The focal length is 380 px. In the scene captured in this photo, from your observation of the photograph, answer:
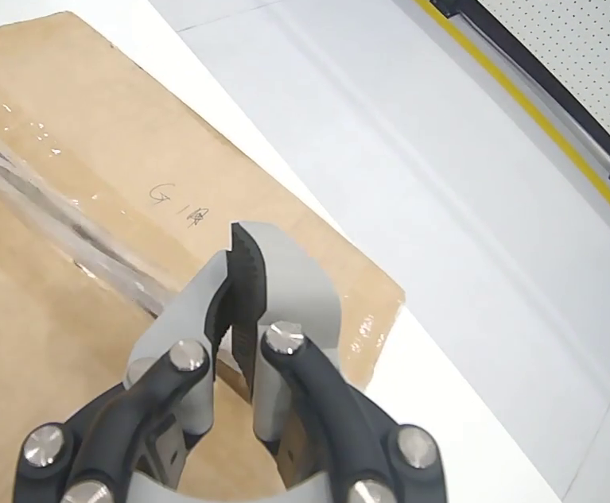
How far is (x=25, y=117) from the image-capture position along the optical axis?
204mm

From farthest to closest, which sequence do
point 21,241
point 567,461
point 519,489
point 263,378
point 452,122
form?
1. point 452,122
2. point 567,461
3. point 519,489
4. point 21,241
5. point 263,378

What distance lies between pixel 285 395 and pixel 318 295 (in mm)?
23

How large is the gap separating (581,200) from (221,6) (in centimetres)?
158.9

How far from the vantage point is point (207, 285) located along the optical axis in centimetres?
10.3

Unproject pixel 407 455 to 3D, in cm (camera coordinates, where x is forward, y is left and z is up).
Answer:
(7.3, -1.8, -3.7)

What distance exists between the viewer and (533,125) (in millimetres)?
1725

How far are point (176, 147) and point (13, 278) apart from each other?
0.386ft

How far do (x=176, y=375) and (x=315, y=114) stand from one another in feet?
4.174

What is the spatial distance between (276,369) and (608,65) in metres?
2.099

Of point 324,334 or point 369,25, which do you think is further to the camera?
point 369,25

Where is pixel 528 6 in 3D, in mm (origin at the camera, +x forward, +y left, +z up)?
(1642, -928, 1006)

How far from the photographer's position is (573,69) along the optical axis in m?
1.684

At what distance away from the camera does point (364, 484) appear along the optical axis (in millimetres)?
64

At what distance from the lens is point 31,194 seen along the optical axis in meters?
0.189

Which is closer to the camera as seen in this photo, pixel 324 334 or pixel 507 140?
pixel 324 334

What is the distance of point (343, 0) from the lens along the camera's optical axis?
60.66 inches

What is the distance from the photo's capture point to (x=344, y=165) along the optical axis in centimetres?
123.7

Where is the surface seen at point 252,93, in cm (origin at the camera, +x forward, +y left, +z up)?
(119.9, 17.5, 48.9)

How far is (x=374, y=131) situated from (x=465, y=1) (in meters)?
0.975

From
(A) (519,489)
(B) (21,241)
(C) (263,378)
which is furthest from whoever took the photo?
(A) (519,489)

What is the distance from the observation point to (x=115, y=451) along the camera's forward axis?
61 millimetres
